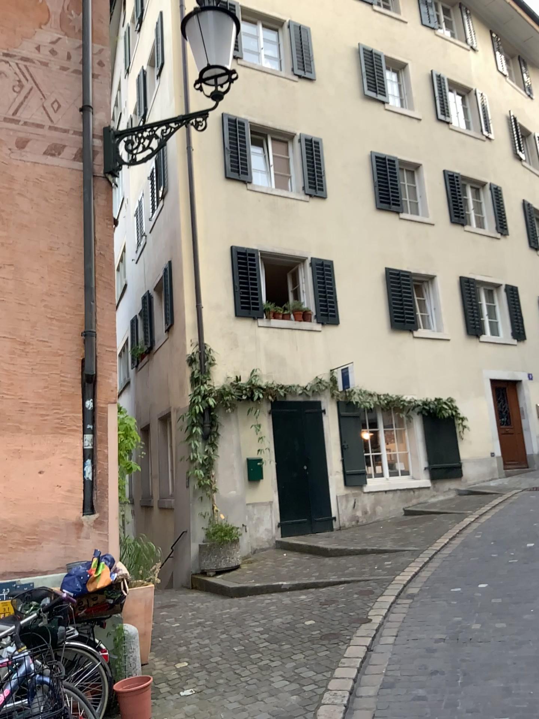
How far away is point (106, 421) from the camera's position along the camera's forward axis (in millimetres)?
4484

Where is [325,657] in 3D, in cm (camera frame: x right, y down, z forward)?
(41, 225, 452)

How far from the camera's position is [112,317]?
4.71 metres

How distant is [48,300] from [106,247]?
0.66 meters

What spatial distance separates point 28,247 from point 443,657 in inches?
168

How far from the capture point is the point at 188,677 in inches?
176

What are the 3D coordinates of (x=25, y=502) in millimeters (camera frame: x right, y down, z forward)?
(-1688, 999, 4148)

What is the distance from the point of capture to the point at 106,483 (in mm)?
4418

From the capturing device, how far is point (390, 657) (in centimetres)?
441

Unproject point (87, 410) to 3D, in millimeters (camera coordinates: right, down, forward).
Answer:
(-1369, 392, 4496)

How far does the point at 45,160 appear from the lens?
4.78 meters

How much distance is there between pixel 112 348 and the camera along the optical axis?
464 cm

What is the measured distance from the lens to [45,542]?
4168 mm

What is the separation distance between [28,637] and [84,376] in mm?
1867

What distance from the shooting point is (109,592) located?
155 inches
